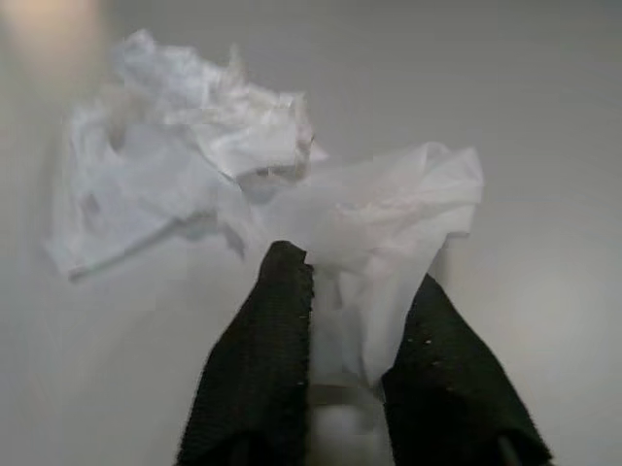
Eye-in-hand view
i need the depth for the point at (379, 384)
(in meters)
around 0.067 meters

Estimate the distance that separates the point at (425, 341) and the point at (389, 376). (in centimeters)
around 0.8 centimeters

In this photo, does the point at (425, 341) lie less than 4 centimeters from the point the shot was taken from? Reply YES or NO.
NO

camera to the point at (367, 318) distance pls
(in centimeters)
around 7.0 centimeters

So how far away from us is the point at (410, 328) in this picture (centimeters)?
around 6.3 centimeters

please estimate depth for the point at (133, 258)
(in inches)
around 5.4 inches

